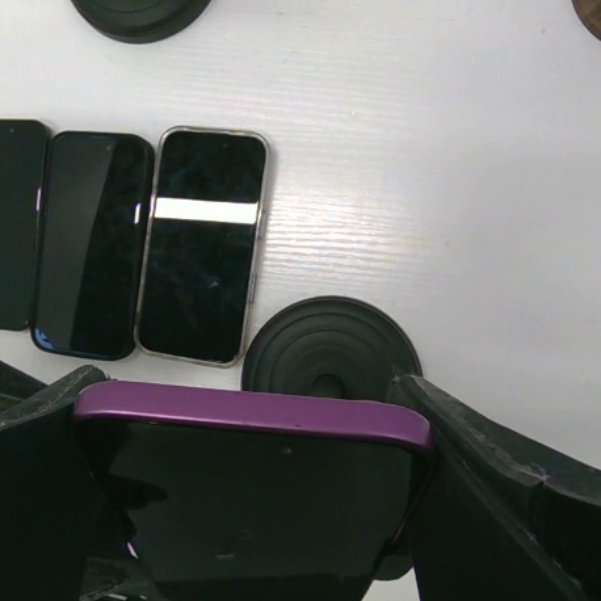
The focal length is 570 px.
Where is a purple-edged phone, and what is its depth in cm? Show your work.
Position in the image: (263, 484)
Opposite edges: (107, 491), (406, 515)
Apparent span = sqrt((406 - 107)**2 + (515 - 491)**2) = 300 px
True span ~ 6.3 cm
Distance = focal length * true span / apparent span = 570 * 6.3 / 300 = 12.0 cm
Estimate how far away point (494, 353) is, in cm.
34.2
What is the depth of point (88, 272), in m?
0.383
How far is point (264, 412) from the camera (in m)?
0.103
